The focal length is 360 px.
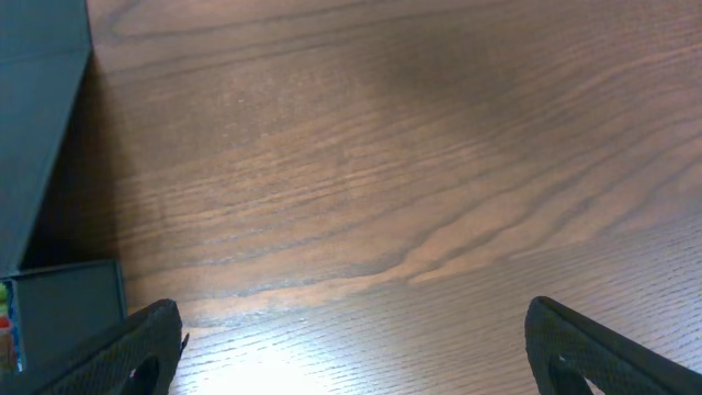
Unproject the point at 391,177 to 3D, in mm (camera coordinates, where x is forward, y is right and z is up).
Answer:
(267, 32, 14)

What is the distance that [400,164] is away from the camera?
26.7cm

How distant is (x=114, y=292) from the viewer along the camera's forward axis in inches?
10.20

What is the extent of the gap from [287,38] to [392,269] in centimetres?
19.3

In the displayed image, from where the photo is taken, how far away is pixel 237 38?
10.85 inches

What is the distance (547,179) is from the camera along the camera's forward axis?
265mm

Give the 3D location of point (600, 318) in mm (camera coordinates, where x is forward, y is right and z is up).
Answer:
(258, 185, -90)

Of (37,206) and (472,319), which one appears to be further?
(472,319)

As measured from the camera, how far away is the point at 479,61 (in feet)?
0.891

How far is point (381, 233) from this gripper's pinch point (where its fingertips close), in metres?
0.172

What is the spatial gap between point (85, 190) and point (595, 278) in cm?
38.9

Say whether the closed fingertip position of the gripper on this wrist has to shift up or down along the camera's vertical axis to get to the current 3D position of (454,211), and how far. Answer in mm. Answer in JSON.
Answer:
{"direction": "up", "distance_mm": 23}

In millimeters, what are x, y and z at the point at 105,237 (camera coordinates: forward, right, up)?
(267, -183, -32)

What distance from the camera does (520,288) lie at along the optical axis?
0.853 feet

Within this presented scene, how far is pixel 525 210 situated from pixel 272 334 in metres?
0.209

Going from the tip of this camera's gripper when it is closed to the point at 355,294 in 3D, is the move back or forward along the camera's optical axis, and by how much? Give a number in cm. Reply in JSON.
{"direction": "forward", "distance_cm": 16.7}

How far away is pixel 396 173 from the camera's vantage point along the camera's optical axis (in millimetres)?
267

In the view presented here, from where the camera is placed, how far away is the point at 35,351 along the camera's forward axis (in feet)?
0.632

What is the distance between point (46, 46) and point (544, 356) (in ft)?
1.228

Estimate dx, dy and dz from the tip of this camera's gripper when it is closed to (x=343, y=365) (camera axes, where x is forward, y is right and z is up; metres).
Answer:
(0.164, -0.003, -0.089)

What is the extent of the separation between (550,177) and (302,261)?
0.196 m

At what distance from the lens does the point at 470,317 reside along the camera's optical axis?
259 millimetres

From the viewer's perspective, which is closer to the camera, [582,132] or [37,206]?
[37,206]

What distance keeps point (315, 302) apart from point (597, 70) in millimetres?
277
